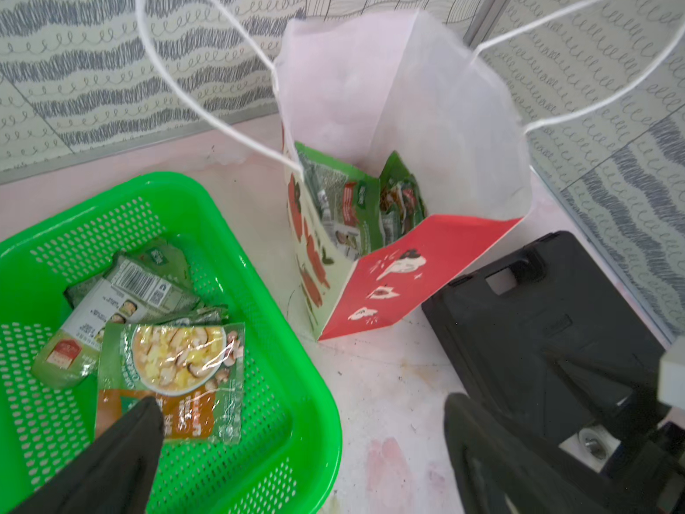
Query: what's the side-to-side gap from the fingers to the basket at (x=25, y=243)
A rough figure will do. Answer in a sentence.
Result: Compared with the fingertips, the basket at (x=25, y=243) sits off to the side by 30 cm to the left.
Query: Find the left/right offset of the bag at (x=425, y=266) relative to the tips of the gripper. A rough figure will do. Answer in a sentence.
Result: Measured sideways from the fingers, the position of the bag at (x=425, y=266) is 10 cm to the right.
Query: Along the approach axis only, how far from the fingertips to the basket at (x=25, y=243)? A rough figure will do. Answer in a sentence.
Result: The basket at (x=25, y=243) lies ahead of the gripper tips, along the gripper axis, by 22 cm.
Query: What advance is still needed to bring the fingertips level with the top packet at (x=180, y=366)? A rough figure will do. Answer in a sentence.
Result: For the fingertips to be even with the top packet at (x=180, y=366), the arm must advance 17 cm.
Query: My fingers vs the top packet at (x=180, y=366): how far apart, left to right? A rough figure will do. Answer in a sentence.
Result: The sideways correction needed to align the end effector with the top packet at (x=180, y=366) is 14 cm to the left.
